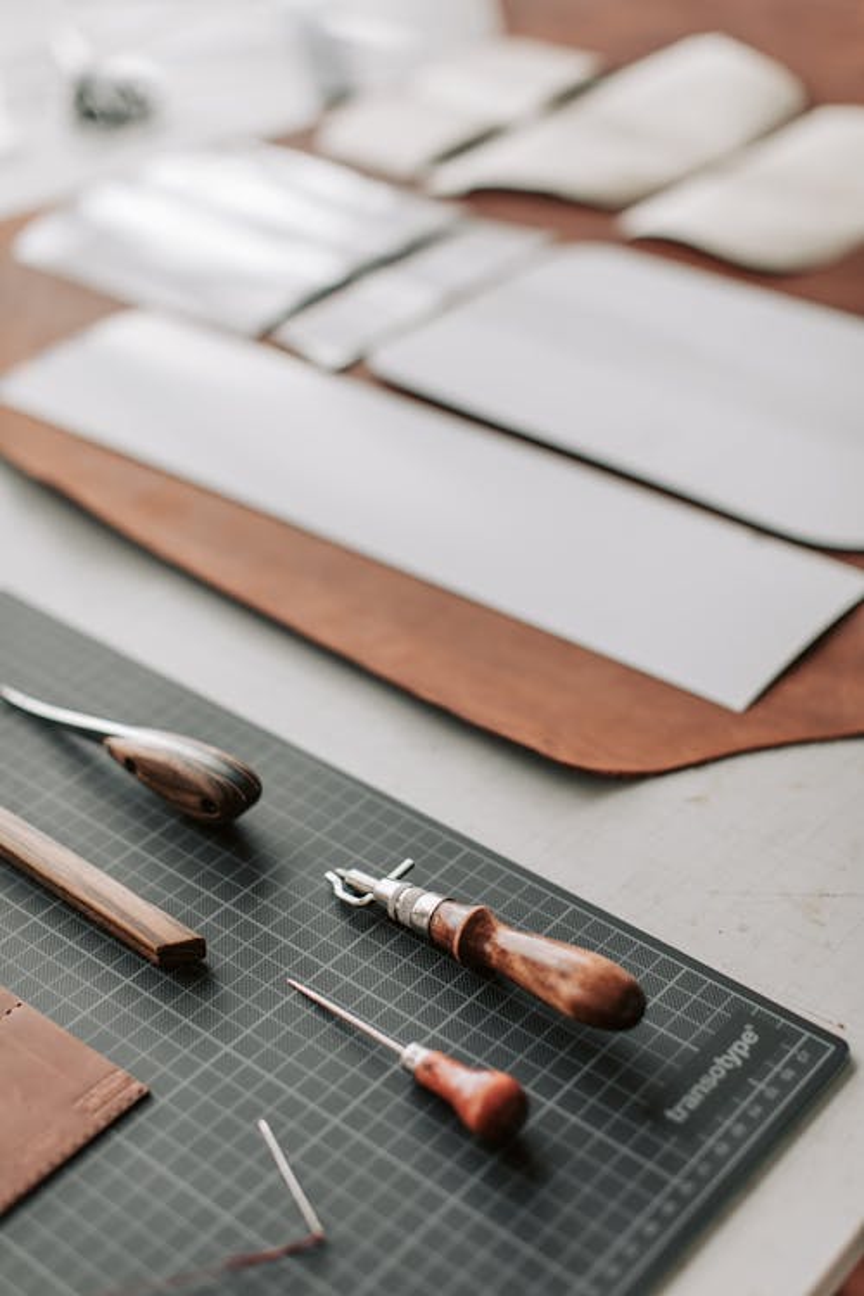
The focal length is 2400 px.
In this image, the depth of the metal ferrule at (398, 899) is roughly 32 inches.
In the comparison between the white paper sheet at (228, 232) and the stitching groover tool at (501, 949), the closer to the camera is the stitching groover tool.
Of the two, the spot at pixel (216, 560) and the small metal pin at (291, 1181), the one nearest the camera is the small metal pin at (291, 1181).
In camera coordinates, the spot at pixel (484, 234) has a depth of 51 inches.
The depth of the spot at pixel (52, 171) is 59 inches.
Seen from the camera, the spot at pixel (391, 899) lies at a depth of 33 inches.
